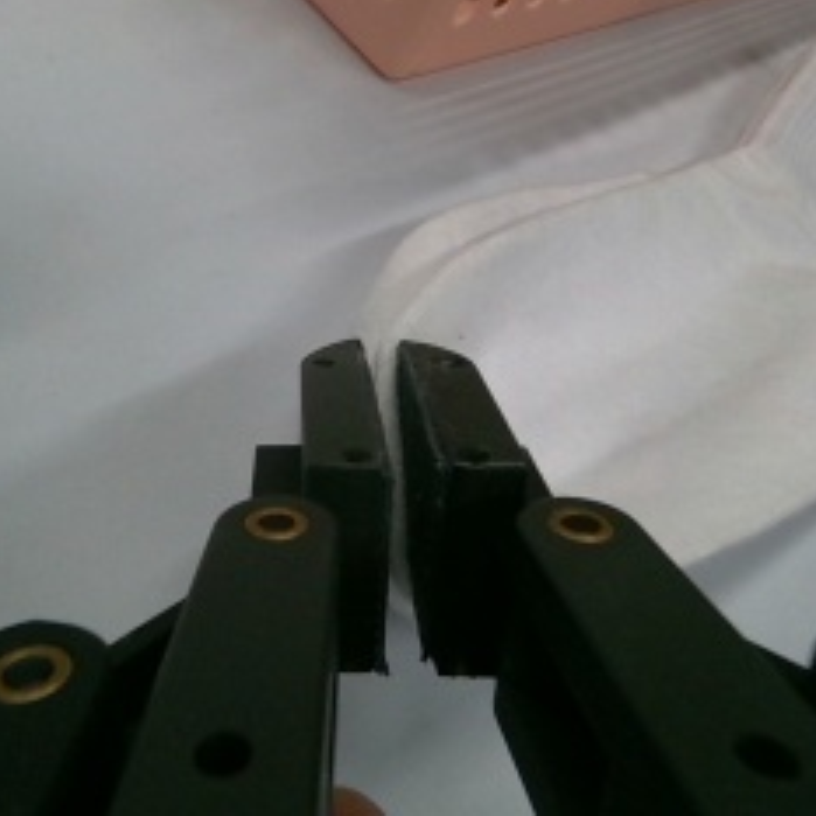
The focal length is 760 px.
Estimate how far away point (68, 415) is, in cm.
11.7
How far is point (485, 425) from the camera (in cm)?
8.4
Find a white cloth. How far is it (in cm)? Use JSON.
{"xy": [723, 327], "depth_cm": 17.5}
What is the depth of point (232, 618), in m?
0.061
